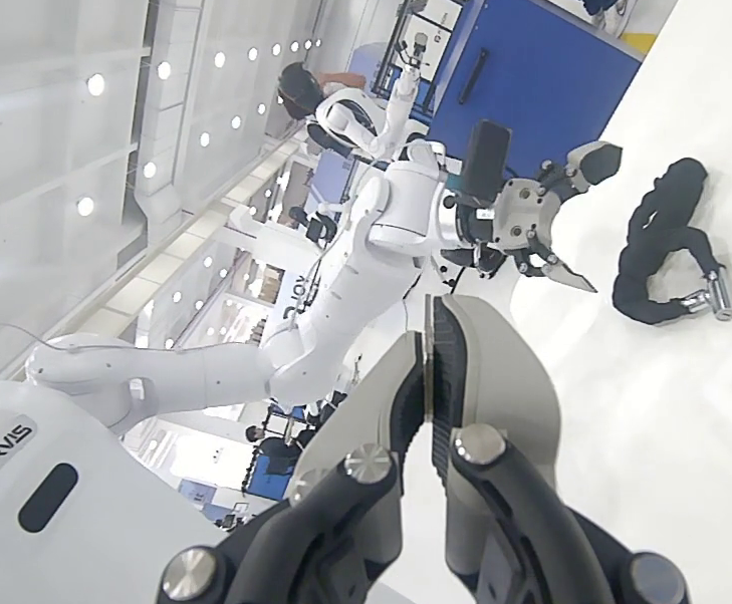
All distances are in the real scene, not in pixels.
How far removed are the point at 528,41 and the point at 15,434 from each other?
4.110ft

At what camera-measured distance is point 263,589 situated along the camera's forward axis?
0.066m

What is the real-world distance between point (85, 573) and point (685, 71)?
0.823 metres

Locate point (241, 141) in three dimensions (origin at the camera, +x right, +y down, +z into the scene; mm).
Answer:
(-1545, -1985, 6199)

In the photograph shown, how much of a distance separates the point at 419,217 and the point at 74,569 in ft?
1.471

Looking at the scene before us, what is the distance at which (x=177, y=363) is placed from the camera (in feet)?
2.004

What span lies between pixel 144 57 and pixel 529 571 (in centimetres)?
572.7

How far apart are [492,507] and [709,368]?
15.73 inches

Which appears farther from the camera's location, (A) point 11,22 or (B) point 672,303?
(A) point 11,22

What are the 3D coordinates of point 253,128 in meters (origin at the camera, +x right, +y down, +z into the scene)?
(-1.398, -2.153, 6.214)

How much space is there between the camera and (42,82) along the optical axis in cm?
388.2

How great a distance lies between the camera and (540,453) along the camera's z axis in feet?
0.308

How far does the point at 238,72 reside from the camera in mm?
5926

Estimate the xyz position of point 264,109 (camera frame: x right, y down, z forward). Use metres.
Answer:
(-1.253, -2.375, 6.174)

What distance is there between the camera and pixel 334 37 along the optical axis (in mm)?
5935

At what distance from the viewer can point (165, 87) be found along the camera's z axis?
5.213 metres

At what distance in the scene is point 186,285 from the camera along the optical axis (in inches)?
227.99

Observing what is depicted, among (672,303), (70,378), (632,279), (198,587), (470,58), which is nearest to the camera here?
(198,587)

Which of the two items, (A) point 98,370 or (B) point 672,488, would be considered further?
(A) point 98,370

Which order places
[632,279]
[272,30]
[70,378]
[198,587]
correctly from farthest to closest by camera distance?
1. [272,30]
2. [70,378]
3. [632,279]
4. [198,587]

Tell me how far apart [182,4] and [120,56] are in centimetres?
90.9

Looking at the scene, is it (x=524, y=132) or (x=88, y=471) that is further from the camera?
(x=524, y=132)

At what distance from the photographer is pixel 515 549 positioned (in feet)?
0.232
